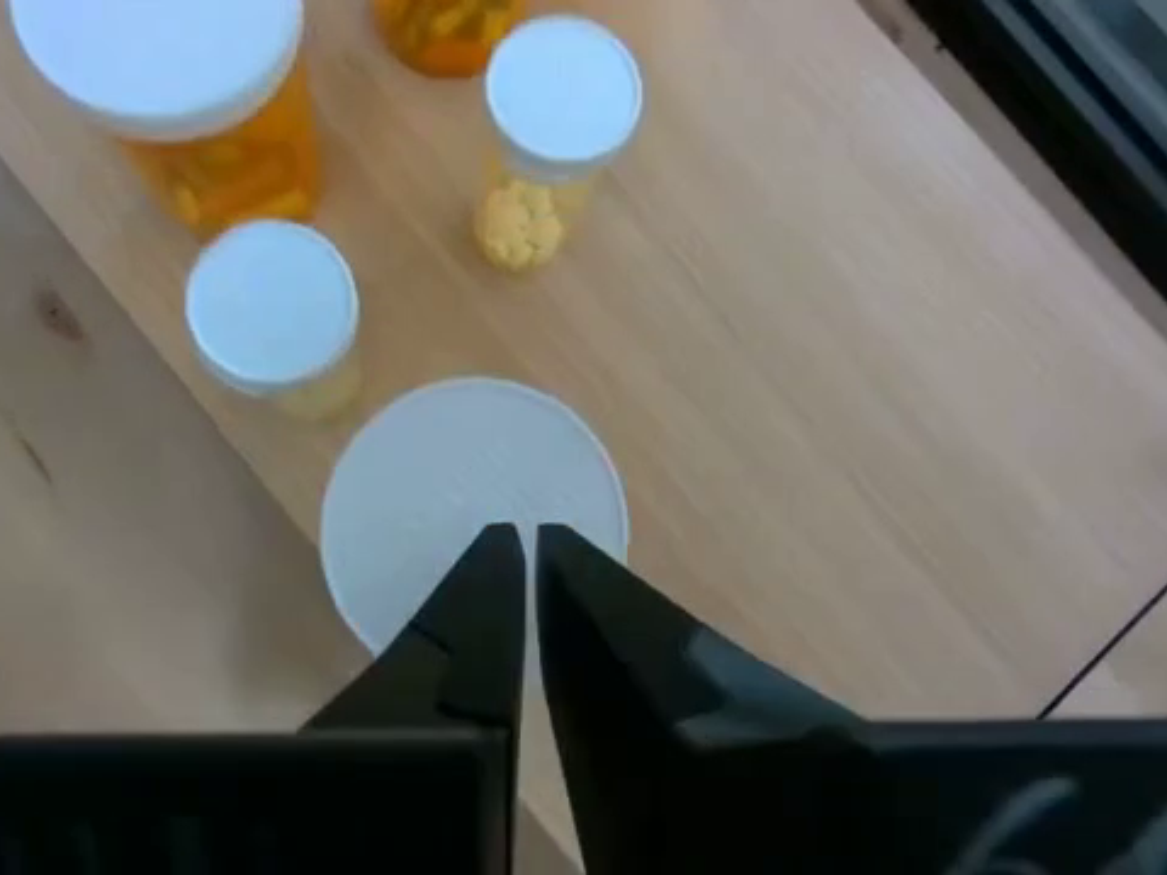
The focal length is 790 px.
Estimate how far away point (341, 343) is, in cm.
12.2
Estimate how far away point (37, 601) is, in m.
0.214
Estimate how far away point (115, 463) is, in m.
0.221
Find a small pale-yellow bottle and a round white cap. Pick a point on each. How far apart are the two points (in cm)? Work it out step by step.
Small pale-yellow bottle: at (565, 86), depth ≈ 13.0 cm
Round white cap: at (171, 69), depth ≈ 12.1 cm
Gap in the image plane ≈ 6.2 cm
Depth gap = 13.0 − 12.1 = 0.9 cm
Distance = √(gap in the image plane² + depth gap²) = √(6.2² + 0.9²) = 6.3 cm
